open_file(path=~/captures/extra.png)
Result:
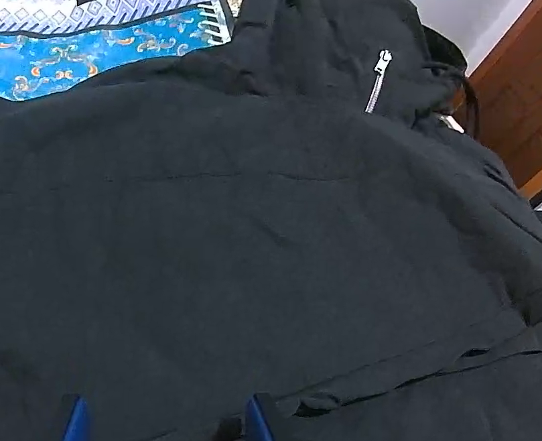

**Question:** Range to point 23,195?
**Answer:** about 16.7 centimetres

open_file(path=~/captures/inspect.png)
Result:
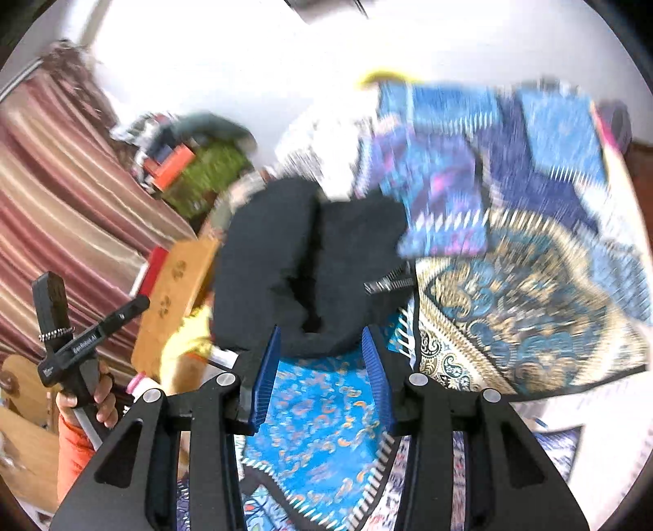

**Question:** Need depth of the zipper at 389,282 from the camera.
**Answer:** about 21.8 centimetres

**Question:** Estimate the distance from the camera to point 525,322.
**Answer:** about 12.7 centimetres

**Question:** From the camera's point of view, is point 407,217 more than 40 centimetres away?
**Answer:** no

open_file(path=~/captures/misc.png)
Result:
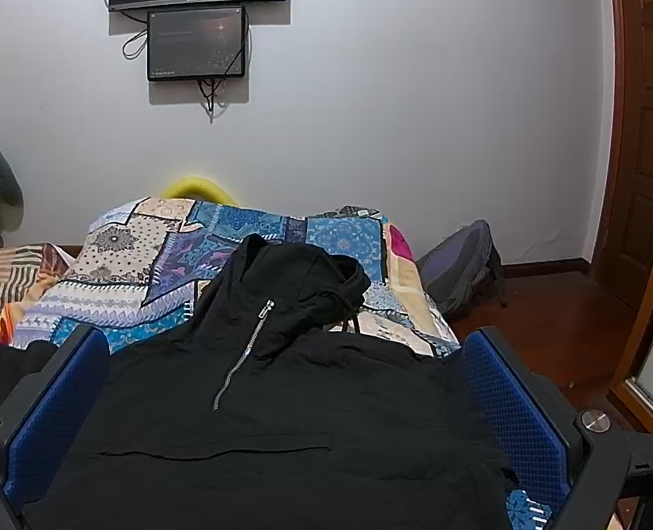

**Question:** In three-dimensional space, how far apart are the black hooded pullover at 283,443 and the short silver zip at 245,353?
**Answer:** about 19.4 centimetres

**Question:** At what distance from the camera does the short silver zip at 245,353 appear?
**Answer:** about 51.5 centimetres

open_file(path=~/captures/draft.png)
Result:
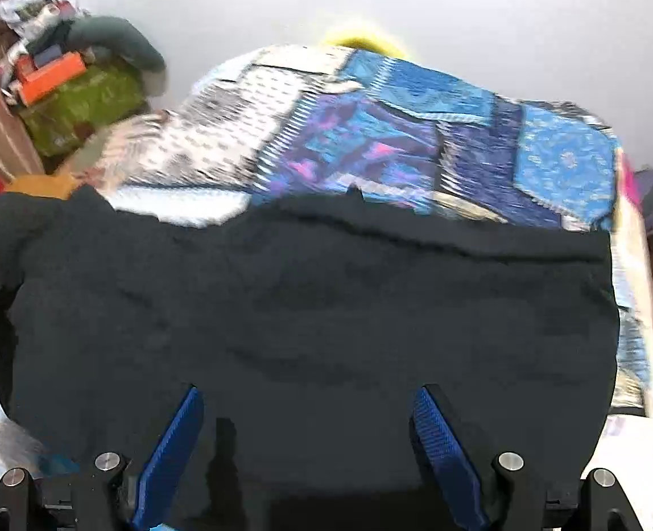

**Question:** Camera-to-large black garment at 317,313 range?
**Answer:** about 15.4 centimetres

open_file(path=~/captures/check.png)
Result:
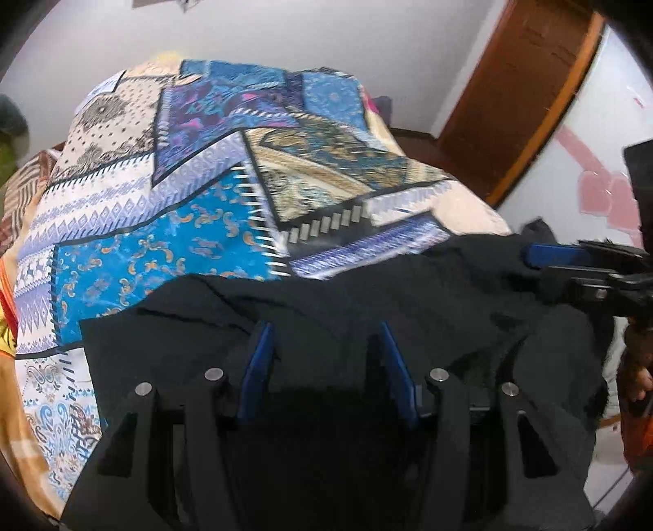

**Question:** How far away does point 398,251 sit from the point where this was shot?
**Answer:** about 22.7 centimetres

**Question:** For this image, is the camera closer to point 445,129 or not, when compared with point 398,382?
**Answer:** no

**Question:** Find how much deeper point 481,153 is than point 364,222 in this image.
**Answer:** about 133.9 centimetres

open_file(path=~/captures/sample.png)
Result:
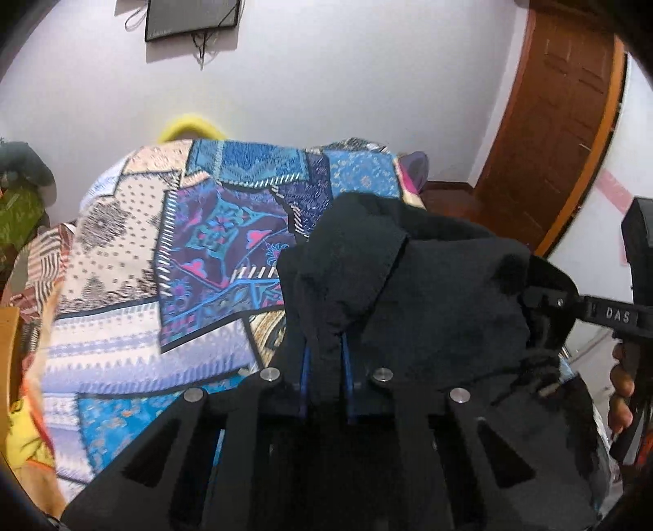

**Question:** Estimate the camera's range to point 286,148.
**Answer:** about 49.0 centimetres

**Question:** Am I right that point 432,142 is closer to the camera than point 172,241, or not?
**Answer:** no

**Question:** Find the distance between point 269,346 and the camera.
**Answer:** about 18.7 centimetres

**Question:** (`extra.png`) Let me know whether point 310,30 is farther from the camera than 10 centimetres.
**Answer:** yes

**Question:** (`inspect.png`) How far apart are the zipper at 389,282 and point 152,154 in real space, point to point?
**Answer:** about 146.2 centimetres

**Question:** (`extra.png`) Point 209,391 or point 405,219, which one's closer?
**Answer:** point 209,391

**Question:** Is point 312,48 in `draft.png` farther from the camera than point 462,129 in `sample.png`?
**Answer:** no

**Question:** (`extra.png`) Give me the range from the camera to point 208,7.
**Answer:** about 31.8 centimetres

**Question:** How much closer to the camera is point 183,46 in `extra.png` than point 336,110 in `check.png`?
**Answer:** 22.4 centimetres

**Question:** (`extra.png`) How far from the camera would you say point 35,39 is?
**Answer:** about 28.1 centimetres

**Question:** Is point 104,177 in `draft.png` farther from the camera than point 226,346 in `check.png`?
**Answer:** yes

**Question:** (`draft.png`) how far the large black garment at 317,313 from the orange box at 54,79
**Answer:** about 143.0 centimetres

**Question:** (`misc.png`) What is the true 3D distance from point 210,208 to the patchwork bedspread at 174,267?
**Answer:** about 32.1 centimetres

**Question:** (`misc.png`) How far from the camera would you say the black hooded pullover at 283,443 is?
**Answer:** about 33.7 centimetres

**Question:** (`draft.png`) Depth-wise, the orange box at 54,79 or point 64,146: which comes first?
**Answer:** the orange box at 54,79

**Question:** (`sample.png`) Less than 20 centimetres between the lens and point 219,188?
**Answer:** no

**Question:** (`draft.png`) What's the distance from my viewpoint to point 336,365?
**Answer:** about 13.9 centimetres

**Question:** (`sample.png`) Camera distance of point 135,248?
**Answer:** about 26.3 centimetres

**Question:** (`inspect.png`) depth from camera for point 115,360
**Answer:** about 116.4 centimetres

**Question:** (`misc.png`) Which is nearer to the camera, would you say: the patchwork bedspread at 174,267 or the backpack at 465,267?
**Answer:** the patchwork bedspread

